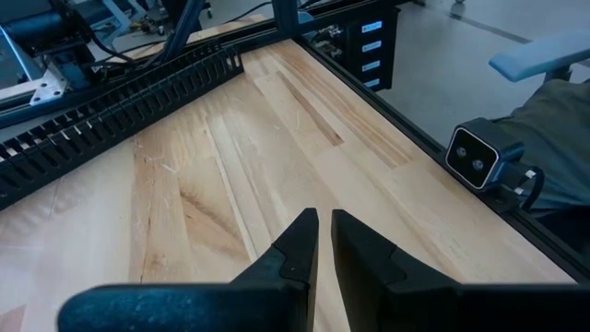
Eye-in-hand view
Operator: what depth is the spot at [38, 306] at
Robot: The camera is 24.6 cm from the spot at [38, 306].
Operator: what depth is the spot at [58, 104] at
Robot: The camera is 46.6 cm from the spot at [58, 104].
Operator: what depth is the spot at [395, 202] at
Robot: The camera is 27.0 cm from the spot at [395, 202].
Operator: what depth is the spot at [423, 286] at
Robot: The camera is 5.6 cm from the spot at [423, 286].
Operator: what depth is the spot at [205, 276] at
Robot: The camera is 24.5 cm from the spot at [205, 276].
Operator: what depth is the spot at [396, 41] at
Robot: The camera is 216.6 cm from the spot at [396, 41].
